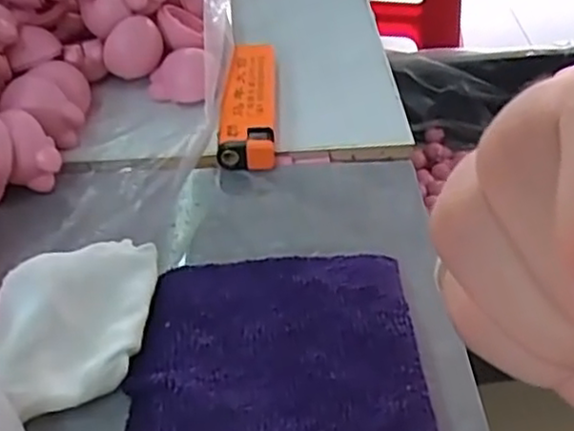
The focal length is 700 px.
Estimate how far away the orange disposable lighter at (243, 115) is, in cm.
31.1
